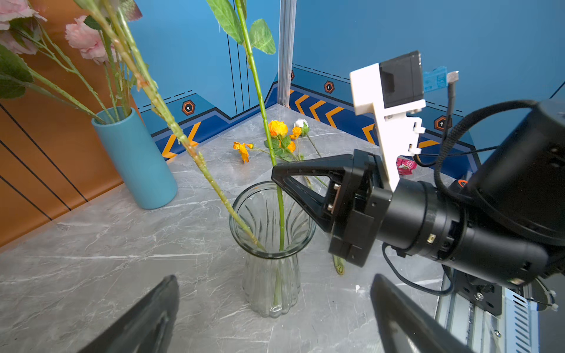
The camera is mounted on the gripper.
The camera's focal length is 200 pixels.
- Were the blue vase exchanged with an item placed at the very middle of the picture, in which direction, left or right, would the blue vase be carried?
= right
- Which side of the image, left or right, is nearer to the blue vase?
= left
